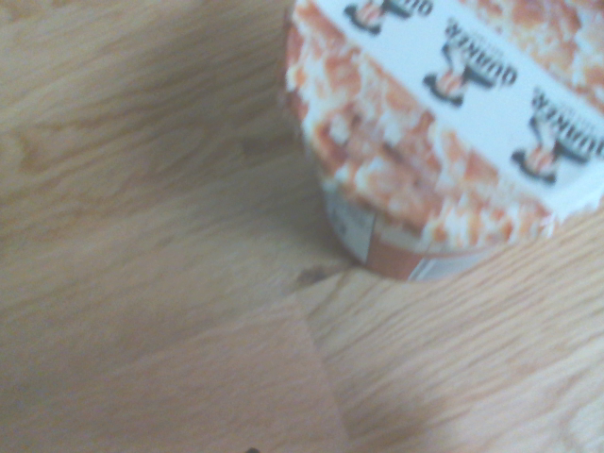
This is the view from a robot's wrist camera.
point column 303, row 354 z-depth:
21.2 cm
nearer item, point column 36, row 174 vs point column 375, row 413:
point column 375, row 413
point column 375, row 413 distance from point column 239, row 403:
4.9 cm
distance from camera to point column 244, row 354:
21.3 cm
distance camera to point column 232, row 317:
21.8 cm
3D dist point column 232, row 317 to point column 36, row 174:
10.4 cm
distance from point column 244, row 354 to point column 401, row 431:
6.2 cm
